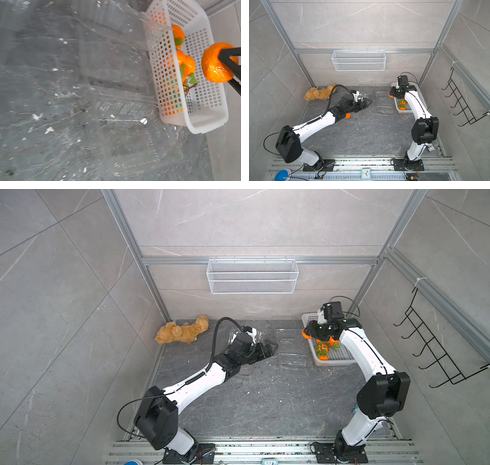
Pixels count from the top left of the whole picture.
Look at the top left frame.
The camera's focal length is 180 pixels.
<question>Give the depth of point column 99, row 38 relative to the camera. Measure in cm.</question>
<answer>39.3 centimeters</answer>
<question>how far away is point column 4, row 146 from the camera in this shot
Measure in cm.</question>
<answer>25.8 centimeters</answer>
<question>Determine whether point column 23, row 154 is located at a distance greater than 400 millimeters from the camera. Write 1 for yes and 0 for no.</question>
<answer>0</answer>
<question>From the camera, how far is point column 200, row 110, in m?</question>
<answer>0.539 meters</answer>
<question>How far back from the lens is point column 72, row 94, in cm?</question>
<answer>32.7 centimeters</answer>
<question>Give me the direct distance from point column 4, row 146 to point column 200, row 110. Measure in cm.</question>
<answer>48.8 centimeters</answer>
